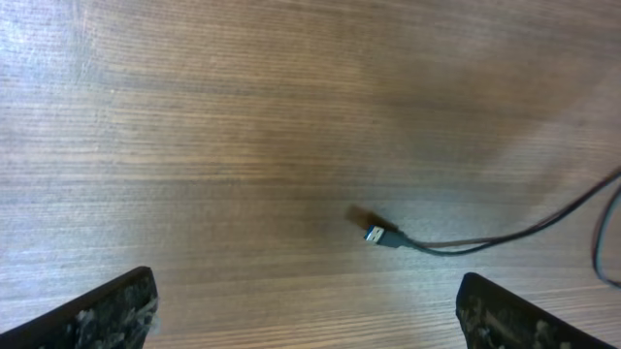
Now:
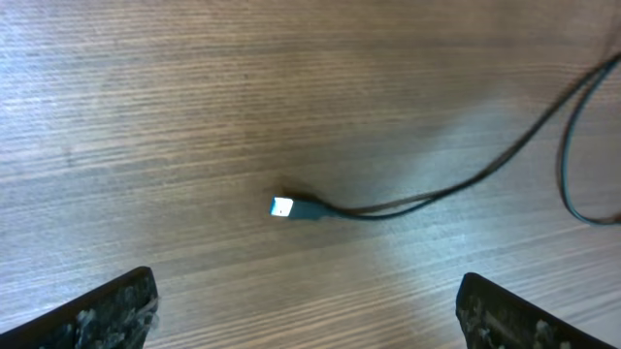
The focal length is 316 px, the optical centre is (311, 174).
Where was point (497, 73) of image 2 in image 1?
[566, 146]
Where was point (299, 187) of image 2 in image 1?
[386, 218]
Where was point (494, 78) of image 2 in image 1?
[562, 150]
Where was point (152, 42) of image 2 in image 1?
[308, 83]
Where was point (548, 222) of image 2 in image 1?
[576, 278]
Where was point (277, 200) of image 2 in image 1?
[373, 227]
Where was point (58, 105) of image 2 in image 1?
[221, 123]
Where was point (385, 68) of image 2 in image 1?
[480, 130]
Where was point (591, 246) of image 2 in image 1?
[607, 305]
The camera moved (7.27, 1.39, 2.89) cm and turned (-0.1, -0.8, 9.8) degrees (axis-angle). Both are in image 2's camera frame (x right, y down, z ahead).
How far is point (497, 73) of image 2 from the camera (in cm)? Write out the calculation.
In image 1: (566, 146)
Lens distortion: small
Corrected for the turn = (566, 146) rotated by (0.1, 0.8, -9.8) degrees = (565, 101)
Disparity in x = 565 − 497 = 68 px
Pixels from centre = 565 − 311 = 254 px
Depth = (focal length × move right − pixels from centre × move ahead) ÷ disparity = (316 × 7.27 − 254 × 2.89) ÷ 68 = (2297.32 − 734.06) ÷ 68 = 1563.26 ÷ 68 = 23.0 cm
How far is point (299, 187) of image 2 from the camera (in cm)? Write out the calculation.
In image 1: (386, 218)
Lens distortion: small
Corrected for the turn = (386, 218) rotated by (0.1, 0.8, -9.8) degrees = (397, 204)
Disparity in x = 397 − 299 = 98 px
Pixels from centre = 397 − 311 = 86 px
Depth = (focal length × move right − pixels from centre × move ahead) ÷ disparity = (316 × 7.27 − 86 × 2.89) ÷ 98 = (2297.32 − 248.54) ÷ 98 = 2048.78 ÷ 98 = 20.9 cm
